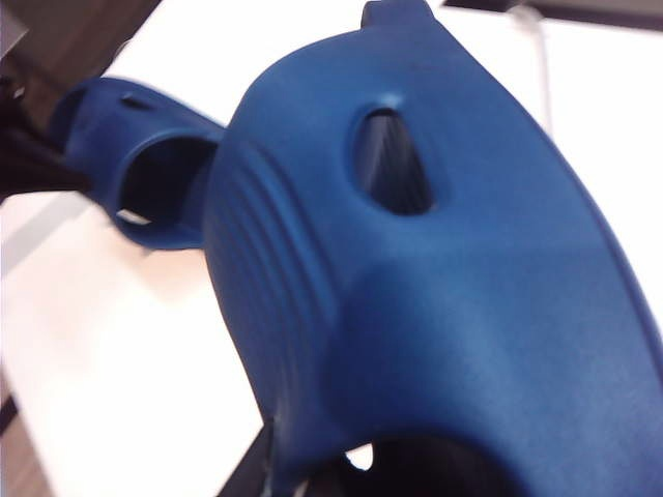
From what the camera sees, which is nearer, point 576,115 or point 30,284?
point 576,115

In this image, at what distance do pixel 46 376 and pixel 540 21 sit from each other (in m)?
0.584

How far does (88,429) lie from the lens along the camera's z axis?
17.12 inches

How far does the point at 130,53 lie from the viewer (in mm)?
774

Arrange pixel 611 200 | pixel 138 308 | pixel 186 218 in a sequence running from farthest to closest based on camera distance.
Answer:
pixel 138 308 → pixel 186 218 → pixel 611 200

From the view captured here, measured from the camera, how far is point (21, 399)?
503 mm

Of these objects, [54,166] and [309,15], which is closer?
[54,166]

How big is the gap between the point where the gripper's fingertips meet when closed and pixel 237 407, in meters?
0.290

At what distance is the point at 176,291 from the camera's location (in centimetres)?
45.9

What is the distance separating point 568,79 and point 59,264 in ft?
1.927

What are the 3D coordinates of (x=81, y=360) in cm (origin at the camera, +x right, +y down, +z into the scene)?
(-26.2, 11.6, 48.4)

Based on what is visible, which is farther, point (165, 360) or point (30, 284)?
point (30, 284)

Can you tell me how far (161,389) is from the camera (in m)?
0.412

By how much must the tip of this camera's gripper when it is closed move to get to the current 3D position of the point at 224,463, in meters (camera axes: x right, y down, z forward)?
(-0.074, 0.122, 0.252)

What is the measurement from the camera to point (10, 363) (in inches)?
21.34

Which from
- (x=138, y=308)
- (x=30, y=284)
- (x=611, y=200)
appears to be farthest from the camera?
(x=30, y=284)

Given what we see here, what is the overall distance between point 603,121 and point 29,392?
1.934ft

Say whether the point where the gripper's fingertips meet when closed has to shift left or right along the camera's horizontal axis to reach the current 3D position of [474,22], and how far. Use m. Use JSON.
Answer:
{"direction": "right", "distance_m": 0.132}

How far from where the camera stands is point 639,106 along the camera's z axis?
1.025 feet

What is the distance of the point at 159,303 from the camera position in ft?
1.524

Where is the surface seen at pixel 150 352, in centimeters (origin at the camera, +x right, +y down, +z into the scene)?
(-17.3, 9.8, 43.9)

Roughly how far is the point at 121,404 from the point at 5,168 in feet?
0.729

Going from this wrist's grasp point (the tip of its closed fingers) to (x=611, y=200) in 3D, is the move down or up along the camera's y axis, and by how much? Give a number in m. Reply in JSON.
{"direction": "up", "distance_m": 0.066}

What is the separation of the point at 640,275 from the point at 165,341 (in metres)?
0.378

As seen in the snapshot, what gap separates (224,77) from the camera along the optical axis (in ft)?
1.949

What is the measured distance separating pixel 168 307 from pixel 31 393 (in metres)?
0.192

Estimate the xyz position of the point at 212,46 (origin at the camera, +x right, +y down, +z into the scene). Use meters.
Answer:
(-0.170, -0.274, 0.645)
